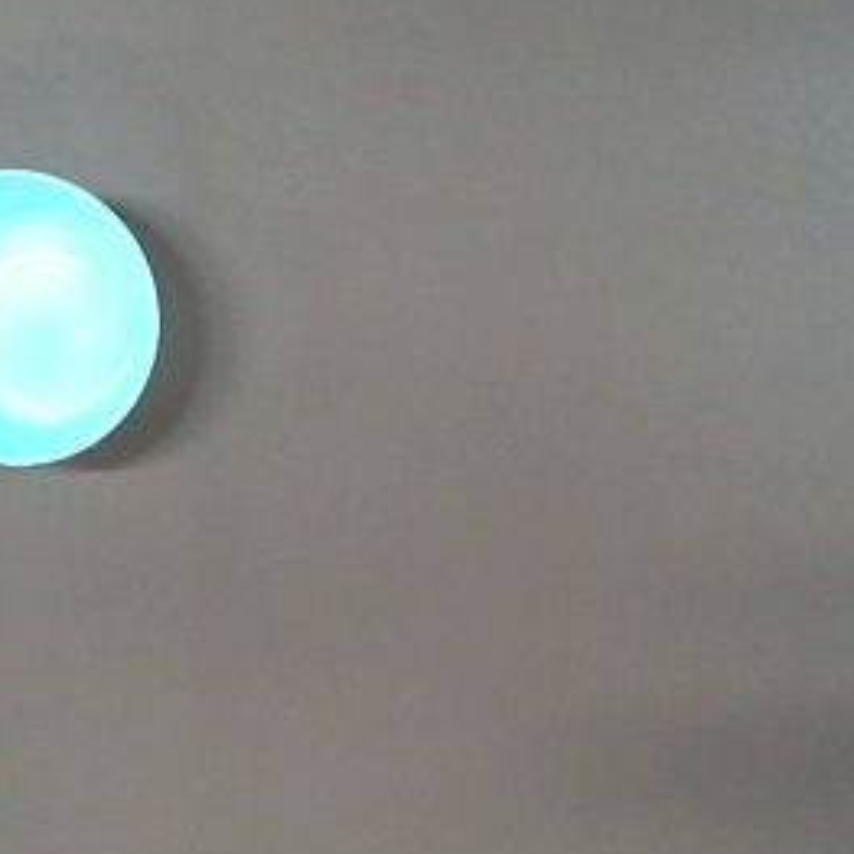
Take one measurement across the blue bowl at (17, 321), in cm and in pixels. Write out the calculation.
True span ≈ 12.1 cm
Opposite edges: (14, 171), (14, 464)
Apparent span = 464 - 171 = 293 px
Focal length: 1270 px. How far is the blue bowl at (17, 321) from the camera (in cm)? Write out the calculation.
Distance from the camera = focal length * true span / apparent span = 1270 * 12.1 / 293 = 52.4 cm
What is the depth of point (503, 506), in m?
0.56
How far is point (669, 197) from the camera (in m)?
0.54
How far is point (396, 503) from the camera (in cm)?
55.8
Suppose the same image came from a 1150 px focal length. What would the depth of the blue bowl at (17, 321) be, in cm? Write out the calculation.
Distance from the camera = focal length * true span / apparent span = 1150 * 12.1 / 293 = 47.5 cm
